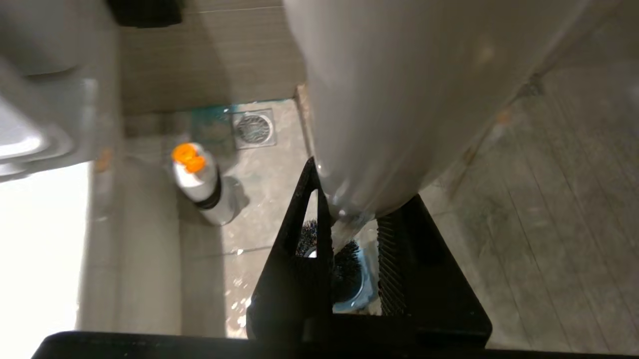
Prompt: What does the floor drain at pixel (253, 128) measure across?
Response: approximately 3.8 in

